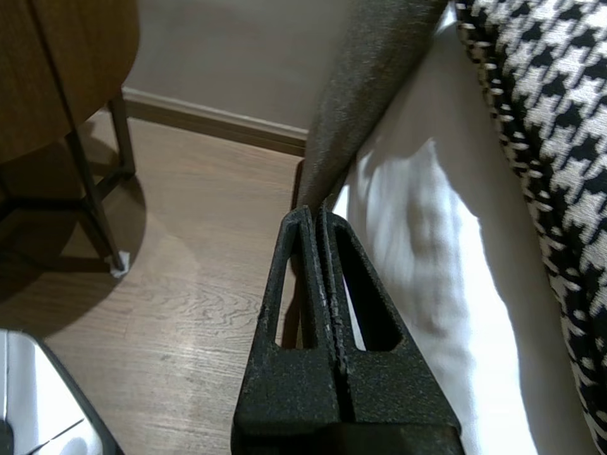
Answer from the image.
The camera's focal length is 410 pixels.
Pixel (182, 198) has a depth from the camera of 83.8 cm.
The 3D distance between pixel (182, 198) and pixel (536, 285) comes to 71.0 cm.
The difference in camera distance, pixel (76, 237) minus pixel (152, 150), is -13.1 cm.
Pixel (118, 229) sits 77.6 cm from the camera.
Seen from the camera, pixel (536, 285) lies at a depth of 25.4 cm.
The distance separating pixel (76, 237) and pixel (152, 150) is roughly 25.3 cm.
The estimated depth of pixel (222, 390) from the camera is 69.2 cm.
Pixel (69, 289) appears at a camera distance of 69.8 cm.
